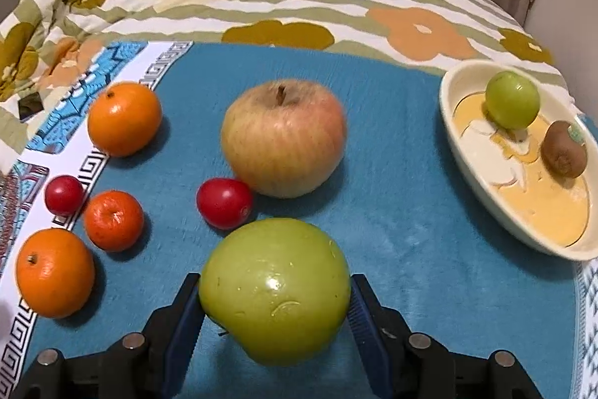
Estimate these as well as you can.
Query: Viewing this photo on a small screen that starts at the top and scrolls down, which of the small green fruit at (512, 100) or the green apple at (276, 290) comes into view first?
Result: The small green fruit
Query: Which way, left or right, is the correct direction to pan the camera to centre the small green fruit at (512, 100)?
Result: Right
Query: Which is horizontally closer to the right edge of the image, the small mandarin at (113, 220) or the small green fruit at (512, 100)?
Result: The small green fruit
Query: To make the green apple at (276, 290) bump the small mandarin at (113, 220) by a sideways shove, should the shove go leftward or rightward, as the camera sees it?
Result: Leftward
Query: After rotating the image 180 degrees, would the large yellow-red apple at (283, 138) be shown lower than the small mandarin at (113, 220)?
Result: Yes
